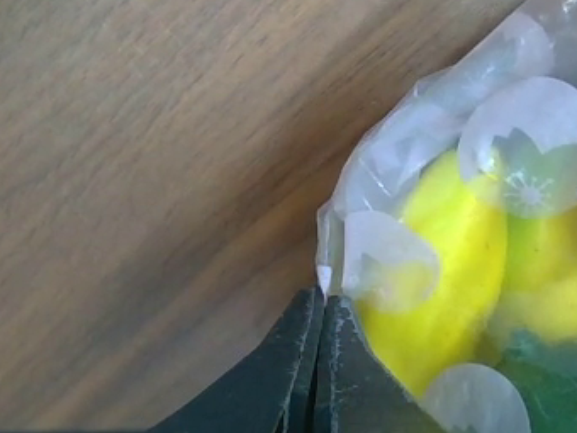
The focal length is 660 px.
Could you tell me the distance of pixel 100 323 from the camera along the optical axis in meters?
0.193

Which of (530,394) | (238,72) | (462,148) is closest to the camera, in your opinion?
(530,394)

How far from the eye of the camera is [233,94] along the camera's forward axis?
0.568 feet

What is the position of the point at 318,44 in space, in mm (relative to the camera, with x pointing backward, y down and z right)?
(-169, -44, 8)

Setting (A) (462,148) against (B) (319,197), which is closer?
(A) (462,148)

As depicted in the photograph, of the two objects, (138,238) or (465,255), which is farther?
(138,238)

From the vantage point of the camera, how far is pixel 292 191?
0.181 metres

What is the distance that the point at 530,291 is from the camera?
129mm

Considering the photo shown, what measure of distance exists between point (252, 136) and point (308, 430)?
0.352 feet

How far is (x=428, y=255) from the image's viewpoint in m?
0.137

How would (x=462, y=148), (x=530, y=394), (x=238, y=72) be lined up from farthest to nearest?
1. (x=238, y=72)
2. (x=462, y=148)
3. (x=530, y=394)

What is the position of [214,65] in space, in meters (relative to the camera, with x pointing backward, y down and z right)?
(-0.171, -0.039, -0.019)

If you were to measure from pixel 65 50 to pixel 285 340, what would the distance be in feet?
0.330

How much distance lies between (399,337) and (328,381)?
0.139ft

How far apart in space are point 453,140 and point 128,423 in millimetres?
128

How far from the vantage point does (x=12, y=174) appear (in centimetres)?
18.0

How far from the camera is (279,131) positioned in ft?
0.577

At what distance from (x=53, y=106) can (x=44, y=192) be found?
2.3 cm

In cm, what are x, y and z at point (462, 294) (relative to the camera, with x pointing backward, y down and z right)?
(-13.4, 1.6, 3.6)

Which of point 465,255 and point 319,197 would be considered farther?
point 319,197

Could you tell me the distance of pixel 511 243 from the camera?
13.3 cm

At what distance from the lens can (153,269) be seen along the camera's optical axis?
188 millimetres

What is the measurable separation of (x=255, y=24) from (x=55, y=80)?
53mm
